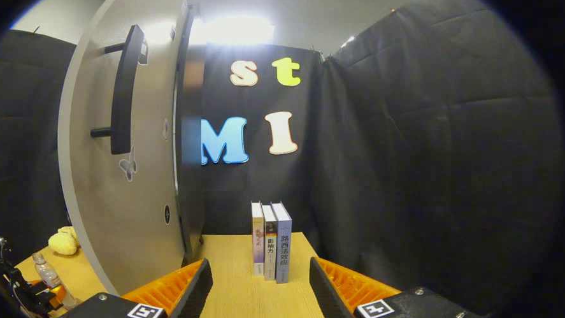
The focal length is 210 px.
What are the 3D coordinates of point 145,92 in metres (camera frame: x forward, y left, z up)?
(0.242, 0.202, 0.119)

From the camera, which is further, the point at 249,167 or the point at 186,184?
the point at 249,167

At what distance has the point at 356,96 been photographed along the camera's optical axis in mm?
941

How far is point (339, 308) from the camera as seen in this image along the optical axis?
7.3 centimetres

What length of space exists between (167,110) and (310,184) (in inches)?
34.77

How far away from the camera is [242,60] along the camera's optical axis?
115.0cm

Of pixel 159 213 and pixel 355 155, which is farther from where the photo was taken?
pixel 355 155

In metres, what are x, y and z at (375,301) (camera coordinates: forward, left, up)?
(0.073, -0.052, -0.081)

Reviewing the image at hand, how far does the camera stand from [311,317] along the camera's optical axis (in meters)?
0.36

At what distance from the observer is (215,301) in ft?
1.36

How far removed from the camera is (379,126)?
2.625ft

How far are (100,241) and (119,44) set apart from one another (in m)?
0.22

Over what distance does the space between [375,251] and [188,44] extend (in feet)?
3.35

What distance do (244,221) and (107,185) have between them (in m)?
0.94

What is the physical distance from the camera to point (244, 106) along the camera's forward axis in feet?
3.61

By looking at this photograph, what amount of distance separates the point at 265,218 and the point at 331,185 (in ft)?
1.88

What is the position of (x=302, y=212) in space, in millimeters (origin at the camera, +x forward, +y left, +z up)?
(1075, -113, -329)

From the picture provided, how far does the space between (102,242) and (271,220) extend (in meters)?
0.43

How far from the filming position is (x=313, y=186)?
3.585 feet

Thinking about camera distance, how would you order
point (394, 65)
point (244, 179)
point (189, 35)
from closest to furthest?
point (189, 35) < point (394, 65) < point (244, 179)

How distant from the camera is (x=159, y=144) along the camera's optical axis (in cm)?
32.2

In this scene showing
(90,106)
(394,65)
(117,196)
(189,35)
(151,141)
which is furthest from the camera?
(394,65)

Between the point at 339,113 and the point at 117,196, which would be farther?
the point at 339,113
